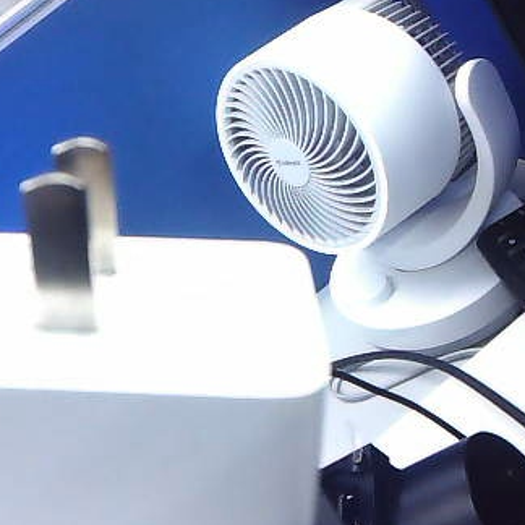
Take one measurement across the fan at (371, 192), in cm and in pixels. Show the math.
Physical span ≈ 20.3 cm
Opposite edges: (297, 240), (509, 105)
Span in the image = sqrt((509 - 297)^2 + (240 - 105)^2) = 251 px
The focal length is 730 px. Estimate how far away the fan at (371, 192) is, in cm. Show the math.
Depth = focal length * physical span / span in the image = 730 * 20.3 / 251 = 59.0 cm
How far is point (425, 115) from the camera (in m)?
0.562
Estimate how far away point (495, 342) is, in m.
0.566
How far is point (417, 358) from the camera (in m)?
0.606
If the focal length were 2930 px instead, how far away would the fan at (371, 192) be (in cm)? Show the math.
Depth = focal length * physical span / span in the image = 2930 * 20.3 / 251 = 237.0 cm
